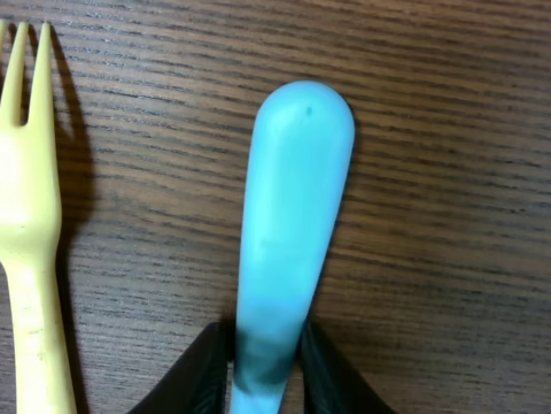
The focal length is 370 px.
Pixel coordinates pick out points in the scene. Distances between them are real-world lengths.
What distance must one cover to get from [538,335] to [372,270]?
0.150 ft

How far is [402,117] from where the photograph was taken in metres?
0.085

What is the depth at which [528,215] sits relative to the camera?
0.291 ft

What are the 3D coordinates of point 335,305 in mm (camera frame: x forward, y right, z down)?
(95, 15, 25)

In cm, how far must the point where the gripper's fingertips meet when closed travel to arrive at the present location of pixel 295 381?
1.6

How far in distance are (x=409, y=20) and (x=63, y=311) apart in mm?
112

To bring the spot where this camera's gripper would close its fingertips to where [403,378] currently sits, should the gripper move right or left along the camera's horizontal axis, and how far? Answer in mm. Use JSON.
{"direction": "right", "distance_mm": 37}

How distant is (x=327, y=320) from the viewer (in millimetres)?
96

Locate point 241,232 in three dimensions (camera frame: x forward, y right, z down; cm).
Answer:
(9.2, -0.8, 0.6)

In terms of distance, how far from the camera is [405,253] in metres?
0.091

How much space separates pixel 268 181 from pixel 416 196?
35 millimetres

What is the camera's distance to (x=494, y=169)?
0.087 m

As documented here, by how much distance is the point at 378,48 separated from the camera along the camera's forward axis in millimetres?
82

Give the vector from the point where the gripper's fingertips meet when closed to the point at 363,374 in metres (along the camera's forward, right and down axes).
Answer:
(0.003, 0.027, 0.010)

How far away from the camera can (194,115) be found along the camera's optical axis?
0.287 ft

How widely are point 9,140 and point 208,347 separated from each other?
65mm

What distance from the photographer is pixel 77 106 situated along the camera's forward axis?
0.088 metres

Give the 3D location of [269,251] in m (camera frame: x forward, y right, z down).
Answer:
(0.086, -0.001, 0.010)

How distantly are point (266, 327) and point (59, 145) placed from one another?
0.067 m

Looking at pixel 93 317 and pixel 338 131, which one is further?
pixel 93 317

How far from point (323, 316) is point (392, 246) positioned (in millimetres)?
25

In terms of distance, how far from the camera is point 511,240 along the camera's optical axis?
0.090 metres
